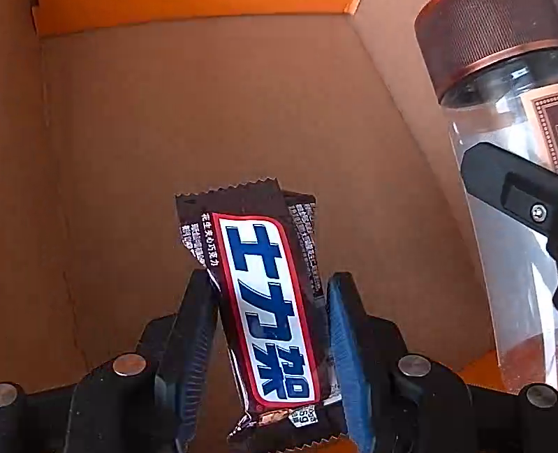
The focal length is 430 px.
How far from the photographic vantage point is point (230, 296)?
0.365 ft

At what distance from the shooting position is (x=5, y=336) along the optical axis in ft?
0.365

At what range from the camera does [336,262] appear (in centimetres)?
23.7

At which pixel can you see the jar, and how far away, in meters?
(517, 115), 0.126 meters

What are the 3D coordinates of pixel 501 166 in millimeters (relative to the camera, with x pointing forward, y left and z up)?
(125, -72, 18)

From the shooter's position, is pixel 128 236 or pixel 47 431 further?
pixel 128 236

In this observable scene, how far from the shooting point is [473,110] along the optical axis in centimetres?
13.9

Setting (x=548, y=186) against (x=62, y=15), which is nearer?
(x=548, y=186)

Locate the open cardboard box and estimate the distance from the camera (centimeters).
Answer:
(106, 144), 21.8 centimeters

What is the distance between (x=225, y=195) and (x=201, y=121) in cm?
13.4

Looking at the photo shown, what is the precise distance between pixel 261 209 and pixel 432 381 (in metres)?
0.065

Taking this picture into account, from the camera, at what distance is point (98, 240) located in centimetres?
20.1

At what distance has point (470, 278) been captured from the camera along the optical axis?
0.258 metres

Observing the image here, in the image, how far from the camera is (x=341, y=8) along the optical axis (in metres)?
0.298

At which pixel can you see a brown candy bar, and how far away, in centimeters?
(267, 310), 11.0 centimeters

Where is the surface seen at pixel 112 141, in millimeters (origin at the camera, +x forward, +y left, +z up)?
(219, 91, 45)

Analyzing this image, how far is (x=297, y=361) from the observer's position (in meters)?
0.108

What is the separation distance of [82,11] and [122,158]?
10.0cm

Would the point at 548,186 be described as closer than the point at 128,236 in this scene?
Yes

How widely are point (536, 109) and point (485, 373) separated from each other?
161mm
